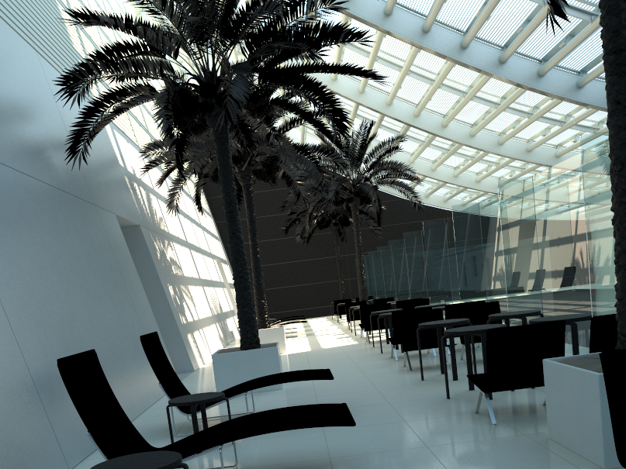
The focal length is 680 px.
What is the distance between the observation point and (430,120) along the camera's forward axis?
75.8 feet

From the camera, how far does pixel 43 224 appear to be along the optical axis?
8277 millimetres

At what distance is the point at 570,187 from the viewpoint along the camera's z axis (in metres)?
8.93

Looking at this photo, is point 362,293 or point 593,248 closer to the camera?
point 593,248

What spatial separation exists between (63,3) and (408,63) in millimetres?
8637

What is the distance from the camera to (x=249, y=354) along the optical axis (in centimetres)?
992

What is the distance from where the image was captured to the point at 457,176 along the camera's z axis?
95.5 feet

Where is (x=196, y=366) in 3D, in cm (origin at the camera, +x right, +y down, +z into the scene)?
(-257, 287, 1465)

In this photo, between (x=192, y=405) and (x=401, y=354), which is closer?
(x=192, y=405)

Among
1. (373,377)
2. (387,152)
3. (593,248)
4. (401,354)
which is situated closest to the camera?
(593,248)

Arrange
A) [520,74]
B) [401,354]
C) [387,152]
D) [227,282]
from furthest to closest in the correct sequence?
[227,282], [387,152], [520,74], [401,354]

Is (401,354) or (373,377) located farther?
(401,354)

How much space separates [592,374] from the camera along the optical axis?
14.6 feet

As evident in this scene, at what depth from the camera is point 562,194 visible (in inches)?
363

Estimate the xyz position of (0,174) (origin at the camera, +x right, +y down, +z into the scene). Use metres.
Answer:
(-3.38, -0.64, 7.53)

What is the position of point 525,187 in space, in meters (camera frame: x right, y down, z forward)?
(3.07, -0.65, 10.23)

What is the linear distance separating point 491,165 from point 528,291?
16.8 metres

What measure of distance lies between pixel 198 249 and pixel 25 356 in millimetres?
17289

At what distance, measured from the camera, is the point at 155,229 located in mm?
16252

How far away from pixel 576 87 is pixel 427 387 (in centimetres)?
1108

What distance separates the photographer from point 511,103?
19308mm

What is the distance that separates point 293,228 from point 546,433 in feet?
99.0

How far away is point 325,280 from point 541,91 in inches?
773
